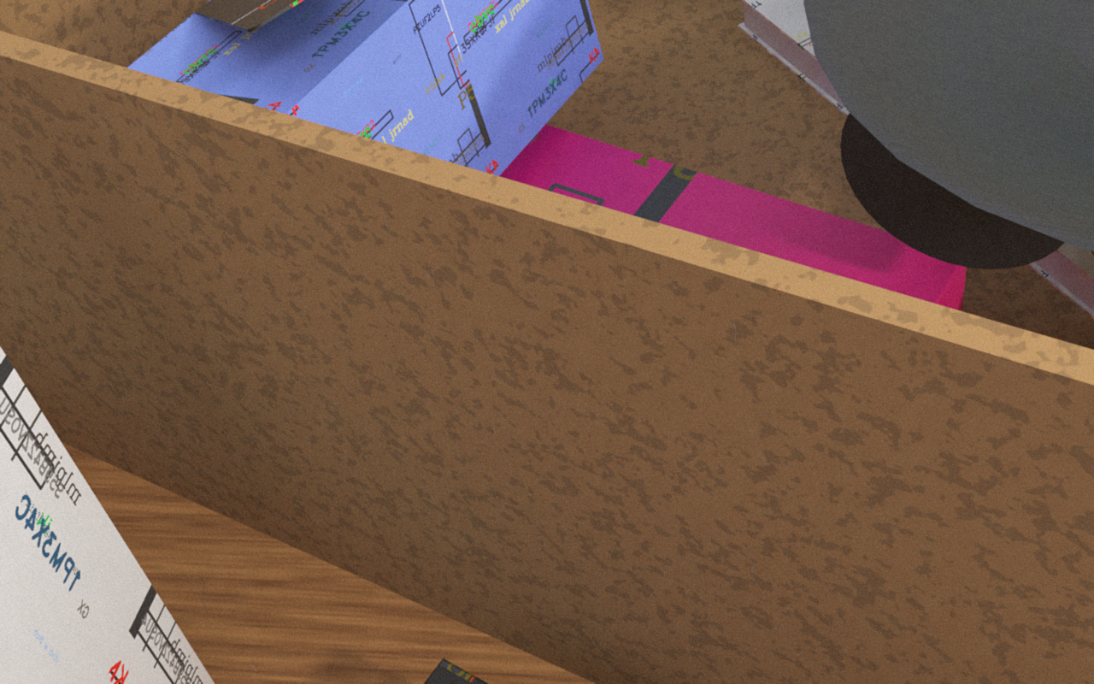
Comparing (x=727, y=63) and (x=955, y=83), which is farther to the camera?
(x=727, y=63)

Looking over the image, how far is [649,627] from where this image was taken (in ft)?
1.107

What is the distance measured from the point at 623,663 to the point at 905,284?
12.8 cm

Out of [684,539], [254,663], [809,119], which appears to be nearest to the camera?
[684,539]

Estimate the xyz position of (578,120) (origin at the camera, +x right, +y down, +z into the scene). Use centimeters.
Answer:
(1.1, -7.8, 52.2)

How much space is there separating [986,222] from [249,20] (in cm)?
18.5

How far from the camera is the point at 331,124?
1.214ft

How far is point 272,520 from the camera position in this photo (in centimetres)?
41.3

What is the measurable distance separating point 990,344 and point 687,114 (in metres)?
0.311

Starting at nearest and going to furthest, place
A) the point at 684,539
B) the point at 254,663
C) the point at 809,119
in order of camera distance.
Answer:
the point at 684,539 → the point at 254,663 → the point at 809,119

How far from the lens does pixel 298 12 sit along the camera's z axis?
0.398 metres

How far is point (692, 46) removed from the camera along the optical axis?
54.0 centimetres

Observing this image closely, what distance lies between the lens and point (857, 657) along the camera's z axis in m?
0.297

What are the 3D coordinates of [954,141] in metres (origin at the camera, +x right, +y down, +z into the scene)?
(0.081, -0.040, 0.292)

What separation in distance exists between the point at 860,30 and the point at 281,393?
157 millimetres

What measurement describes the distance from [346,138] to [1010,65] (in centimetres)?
14.9

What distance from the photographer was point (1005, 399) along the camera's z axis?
8.62 inches

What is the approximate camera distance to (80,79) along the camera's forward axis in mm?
292

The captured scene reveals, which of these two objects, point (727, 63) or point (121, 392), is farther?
point (727, 63)

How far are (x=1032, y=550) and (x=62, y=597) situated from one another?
0.202 metres

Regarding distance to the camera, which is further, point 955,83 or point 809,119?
point 809,119

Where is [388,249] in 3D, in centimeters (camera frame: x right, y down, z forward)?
(-3.0, -1.8, 27.8)

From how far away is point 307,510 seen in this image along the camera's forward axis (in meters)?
0.394
